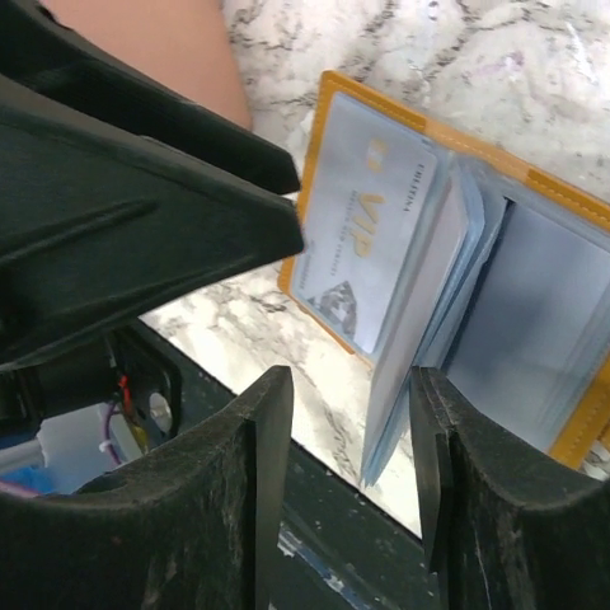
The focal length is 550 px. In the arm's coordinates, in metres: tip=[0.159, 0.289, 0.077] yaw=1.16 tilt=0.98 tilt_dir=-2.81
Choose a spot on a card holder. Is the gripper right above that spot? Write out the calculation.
Card holder: at (533, 292)
Where the gripper would land: (469, 337)
Gap right in the picture: about 0.023 m
Gap up in the picture: about 0.019 m
Picture right, in the arm's axes = (cos(yaw), sin(yaw)) = (cos(1.16), sin(1.16)) = (0.399, 0.917)
Picture up, in the arm's axes = (-sin(yaw), cos(yaw)) = (-0.917, 0.399)
Move = gap right * picture right + gap up * picture up = 0.023 * (0.399, 0.917) + 0.019 * (-0.917, 0.399) = (-0.008, 0.029) m
Target = tip + move = (0.159, 0.289) + (-0.008, 0.029) = (0.151, 0.318) m
Length of the move = sqrt((-0.008)^2 + 0.029^2) = 0.030 m
Lined up (within 0.02 m)? 0.030 >= 0.02, so no
